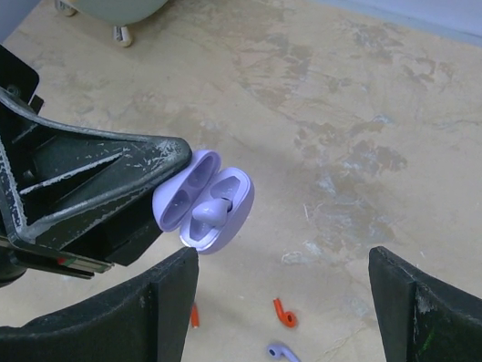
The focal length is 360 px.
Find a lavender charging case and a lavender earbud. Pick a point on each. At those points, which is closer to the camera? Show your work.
Lavender charging case: at (205, 202), depth ≈ 17.9 cm
Lavender earbud: at (276, 350), depth ≈ 33.0 cm
Comparison: 17.9 < 33.0
Closer to the camera: lavender charging case
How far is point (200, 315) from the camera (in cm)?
35.7
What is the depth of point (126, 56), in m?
0.488
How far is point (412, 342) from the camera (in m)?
0.100
